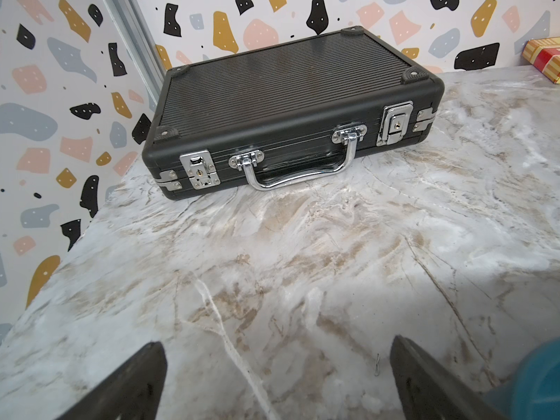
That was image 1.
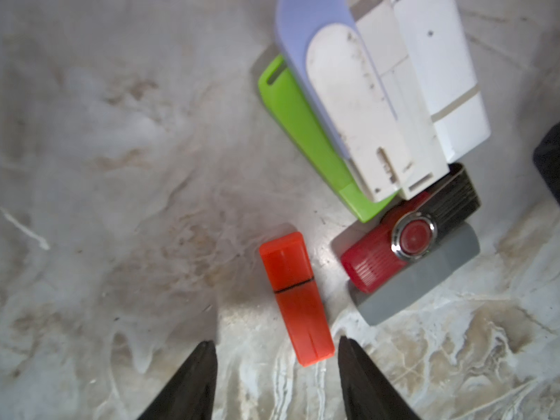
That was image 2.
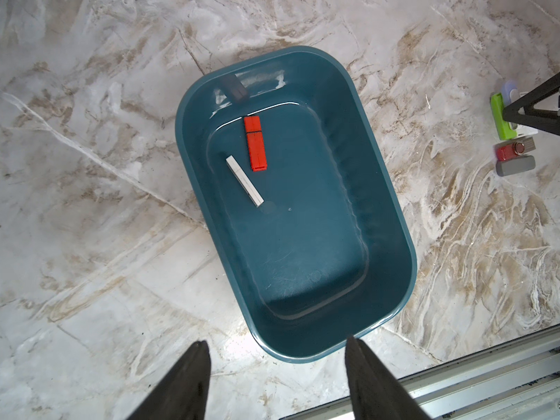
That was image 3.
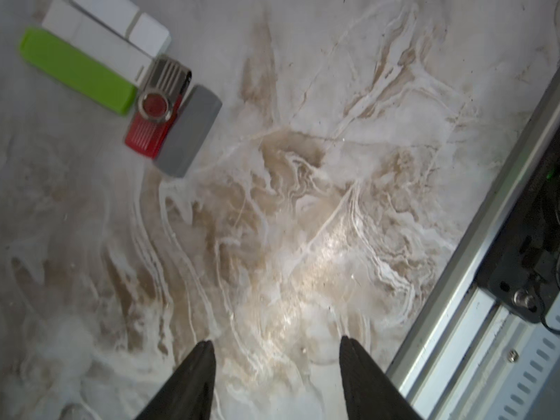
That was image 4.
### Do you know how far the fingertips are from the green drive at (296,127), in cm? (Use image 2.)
8

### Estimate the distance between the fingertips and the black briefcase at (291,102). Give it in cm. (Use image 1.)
21

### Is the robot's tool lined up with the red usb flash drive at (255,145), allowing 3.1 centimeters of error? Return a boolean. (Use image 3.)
false

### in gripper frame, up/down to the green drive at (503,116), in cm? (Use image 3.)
6 up

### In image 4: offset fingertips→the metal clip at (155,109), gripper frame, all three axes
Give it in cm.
7 left, 8 up, 8 forward

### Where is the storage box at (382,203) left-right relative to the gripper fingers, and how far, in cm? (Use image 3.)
10 right

